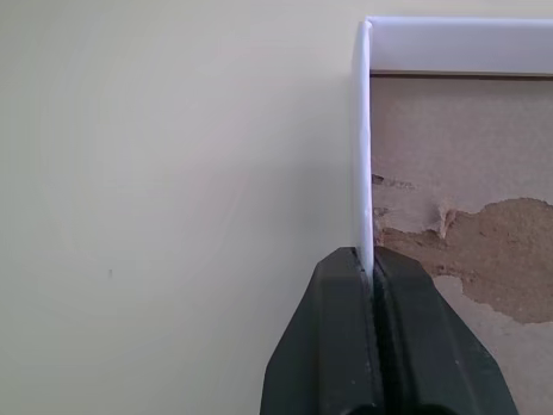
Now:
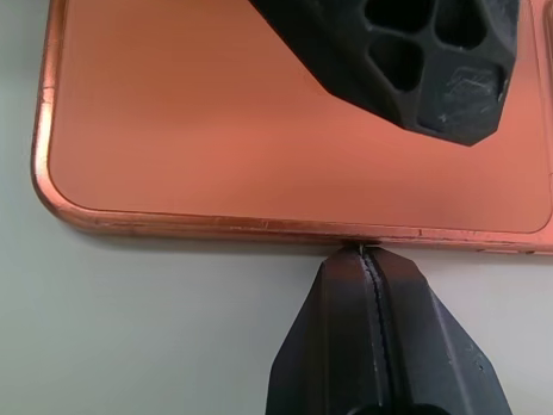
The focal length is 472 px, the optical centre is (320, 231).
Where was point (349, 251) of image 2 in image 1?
on the gripper
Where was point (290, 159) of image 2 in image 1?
out of view
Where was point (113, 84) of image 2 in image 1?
out of view
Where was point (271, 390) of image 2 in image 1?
on the gripper
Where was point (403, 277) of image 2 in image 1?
on the gripper
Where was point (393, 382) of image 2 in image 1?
on the gripper
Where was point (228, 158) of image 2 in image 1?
out of view
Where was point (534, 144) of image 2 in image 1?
out of view
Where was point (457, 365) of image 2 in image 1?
on the gripper
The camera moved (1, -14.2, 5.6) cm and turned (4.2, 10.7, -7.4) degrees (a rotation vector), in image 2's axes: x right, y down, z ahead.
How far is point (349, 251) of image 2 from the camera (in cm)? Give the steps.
Same point in image 1: it moves with the camera, so can't triangulate
Estimated depth: about 8.7 cm
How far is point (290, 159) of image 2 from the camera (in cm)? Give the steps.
Same point in image 1: out of view, so can't triangulate
Estimated depth: about 8.9 cm
